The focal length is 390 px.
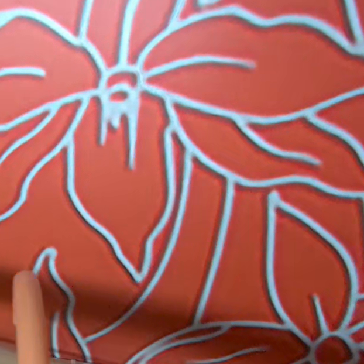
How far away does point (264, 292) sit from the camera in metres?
0.40

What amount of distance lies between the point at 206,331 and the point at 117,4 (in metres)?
0.28

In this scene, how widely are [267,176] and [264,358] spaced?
16.7 centimetres

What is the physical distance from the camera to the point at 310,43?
35.4 centimetres

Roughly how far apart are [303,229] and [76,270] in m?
0.20

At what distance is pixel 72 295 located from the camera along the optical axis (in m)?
0.36

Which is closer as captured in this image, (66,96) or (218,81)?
(66,96)

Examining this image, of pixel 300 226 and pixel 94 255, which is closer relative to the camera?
pixel 94 255

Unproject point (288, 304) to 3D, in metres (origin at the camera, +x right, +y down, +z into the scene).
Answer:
(0.089, 0.105, 0.403)

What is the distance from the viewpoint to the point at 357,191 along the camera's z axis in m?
0.39

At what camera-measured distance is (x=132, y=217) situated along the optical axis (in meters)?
0.36

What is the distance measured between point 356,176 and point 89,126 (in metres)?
0.22

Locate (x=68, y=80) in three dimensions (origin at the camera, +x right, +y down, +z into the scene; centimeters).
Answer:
(-9.3, -7.8, 32.1)

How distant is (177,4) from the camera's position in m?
0.33

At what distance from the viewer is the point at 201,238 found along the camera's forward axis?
0.37 metres

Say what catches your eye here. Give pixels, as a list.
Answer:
- orange hanger (31, 348)

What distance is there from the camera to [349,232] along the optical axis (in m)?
0.40
